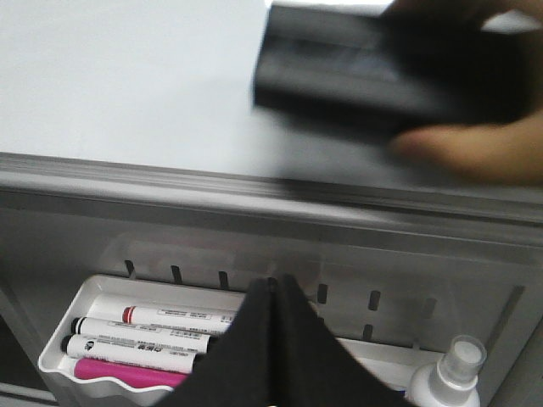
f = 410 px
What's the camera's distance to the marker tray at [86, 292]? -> 0.344 m
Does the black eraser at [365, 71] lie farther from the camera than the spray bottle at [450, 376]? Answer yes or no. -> no
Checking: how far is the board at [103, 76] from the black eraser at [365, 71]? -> 0.165 m
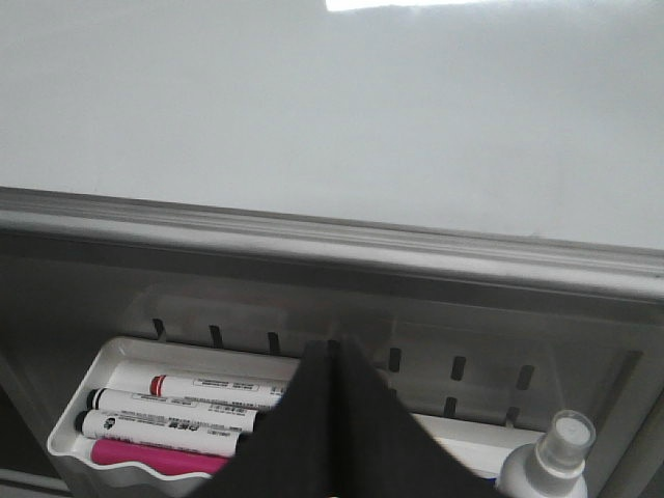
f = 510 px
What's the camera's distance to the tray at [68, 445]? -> 0.313 m
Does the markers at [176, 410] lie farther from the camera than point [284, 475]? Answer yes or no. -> yes
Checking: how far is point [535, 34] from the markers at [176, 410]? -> 0.287 m
